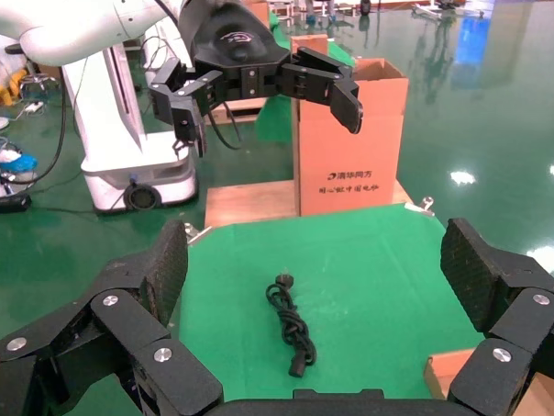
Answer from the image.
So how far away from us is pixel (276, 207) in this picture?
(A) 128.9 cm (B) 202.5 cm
B
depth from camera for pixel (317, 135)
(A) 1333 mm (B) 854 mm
A
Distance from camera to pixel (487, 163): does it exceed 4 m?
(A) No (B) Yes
A
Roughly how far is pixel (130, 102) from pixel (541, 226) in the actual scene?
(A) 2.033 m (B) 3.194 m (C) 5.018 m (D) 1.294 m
A
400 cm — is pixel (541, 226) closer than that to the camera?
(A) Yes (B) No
A
